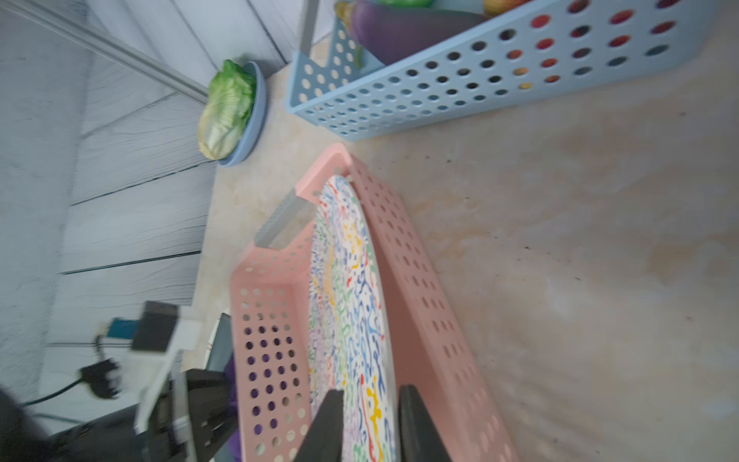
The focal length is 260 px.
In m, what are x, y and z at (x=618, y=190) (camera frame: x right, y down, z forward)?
(0.147, -0.030, 0.150)

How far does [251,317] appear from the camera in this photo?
27.9 cm

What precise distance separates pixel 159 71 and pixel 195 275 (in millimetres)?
420

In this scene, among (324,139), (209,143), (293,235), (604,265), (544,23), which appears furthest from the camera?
(209,143)

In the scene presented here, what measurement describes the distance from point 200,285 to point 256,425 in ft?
1.510

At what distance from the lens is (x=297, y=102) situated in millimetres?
258

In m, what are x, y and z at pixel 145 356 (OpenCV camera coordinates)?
(-0.168, 0.079, 0.197)

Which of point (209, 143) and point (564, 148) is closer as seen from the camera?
point (564, 148)

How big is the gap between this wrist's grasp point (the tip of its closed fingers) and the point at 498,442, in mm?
115

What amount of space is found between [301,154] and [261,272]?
7.10 inches

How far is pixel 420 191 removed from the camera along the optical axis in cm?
23.9

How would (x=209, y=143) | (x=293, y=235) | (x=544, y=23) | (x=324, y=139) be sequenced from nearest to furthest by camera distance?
(x=544, y=23) → (x=293, y=235) → (x=324, y=139) → (x=209, y=143)

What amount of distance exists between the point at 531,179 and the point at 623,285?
0.078 meters

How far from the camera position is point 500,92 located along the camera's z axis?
0.604ft

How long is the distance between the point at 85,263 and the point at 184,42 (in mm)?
436

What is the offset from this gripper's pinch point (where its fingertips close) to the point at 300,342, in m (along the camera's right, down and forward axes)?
(-0.076, 0.054, 0.205)

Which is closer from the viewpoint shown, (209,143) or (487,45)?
(487,45)

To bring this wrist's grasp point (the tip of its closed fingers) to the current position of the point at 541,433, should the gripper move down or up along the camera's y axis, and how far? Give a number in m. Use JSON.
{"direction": "down", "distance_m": 0.058}

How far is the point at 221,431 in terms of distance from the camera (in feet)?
0.789

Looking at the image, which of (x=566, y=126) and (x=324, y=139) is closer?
(x=566, y=126)

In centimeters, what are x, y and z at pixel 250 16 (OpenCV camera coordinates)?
(-17.9, -32.9, 40.0)

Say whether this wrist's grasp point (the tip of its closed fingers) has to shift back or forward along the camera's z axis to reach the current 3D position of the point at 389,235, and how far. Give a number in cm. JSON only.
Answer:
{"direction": "forward", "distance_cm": 7.3}

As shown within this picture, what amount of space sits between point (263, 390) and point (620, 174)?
0.319m

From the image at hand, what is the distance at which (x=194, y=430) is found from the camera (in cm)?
21.6

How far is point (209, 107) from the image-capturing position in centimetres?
48.1

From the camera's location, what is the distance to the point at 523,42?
13.8cm

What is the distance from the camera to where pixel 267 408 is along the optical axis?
249 mm
